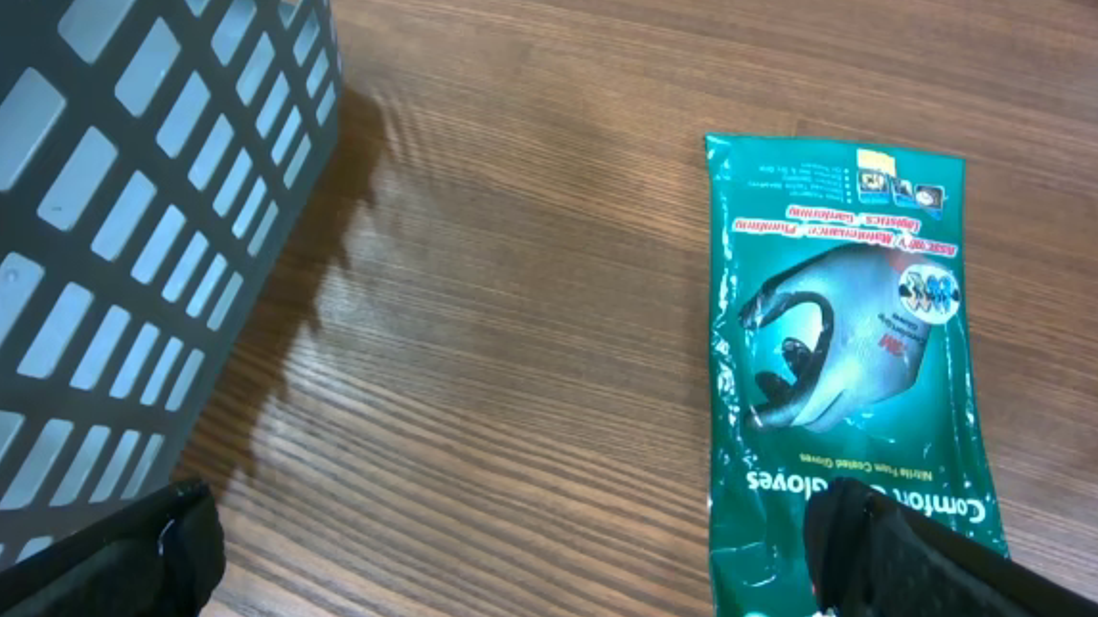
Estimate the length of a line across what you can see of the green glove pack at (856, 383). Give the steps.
Real span ≈ 12.5 cm
Edge pixels: (712, 384), (971, 383)
Span in the image = √((971 − 712)² + (384 − 383)²) = 259 px
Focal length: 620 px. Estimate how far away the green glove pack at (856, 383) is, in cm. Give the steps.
Depth = focal length × real span ÷ span in the image = 620 × 12.5 ÷ 259 = 29.9 cm
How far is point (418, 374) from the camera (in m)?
0.312
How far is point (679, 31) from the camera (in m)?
0.385
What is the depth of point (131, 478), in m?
0.245
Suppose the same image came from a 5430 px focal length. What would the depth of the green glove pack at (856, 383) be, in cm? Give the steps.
Depth = focal length × real span ÷ span in the image = 5430 × 12.5 ÷ 259 = 262.1 cm
